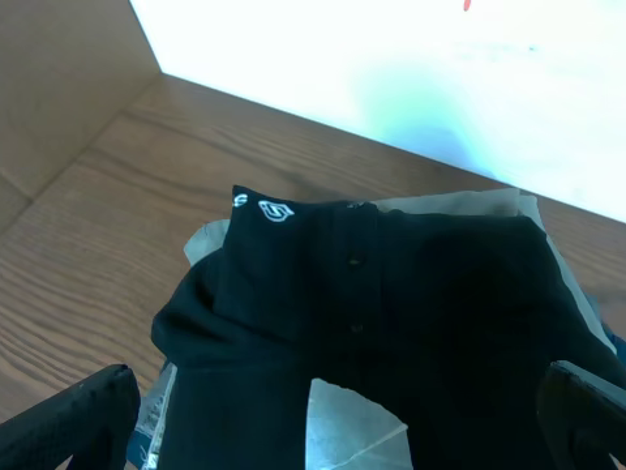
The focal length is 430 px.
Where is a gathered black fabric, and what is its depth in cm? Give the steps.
Pixel: (410, 307)
Opposite edges: (153, 328), (587, 328)
Size in pixels = 587 - 153 = 434 px
True size ≈ 23.7 cm
Depth = focal length · true size / size in pixels = 430 · 23.7 / 434 = 23.5 cm
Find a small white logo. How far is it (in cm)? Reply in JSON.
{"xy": [277, 210], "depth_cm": 26.5}
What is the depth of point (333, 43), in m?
0.382
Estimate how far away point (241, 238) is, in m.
0.252
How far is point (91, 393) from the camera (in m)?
0.077
